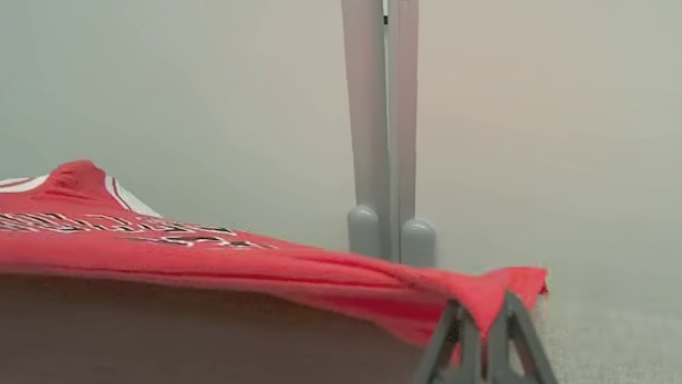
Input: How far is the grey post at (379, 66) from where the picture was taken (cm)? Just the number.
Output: 56.5
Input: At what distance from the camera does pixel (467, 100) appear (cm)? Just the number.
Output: 53.5
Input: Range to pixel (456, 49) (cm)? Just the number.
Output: 52.1
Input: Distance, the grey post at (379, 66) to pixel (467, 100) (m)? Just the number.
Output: 0.094
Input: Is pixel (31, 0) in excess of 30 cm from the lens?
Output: yes
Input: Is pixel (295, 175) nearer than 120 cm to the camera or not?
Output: yes
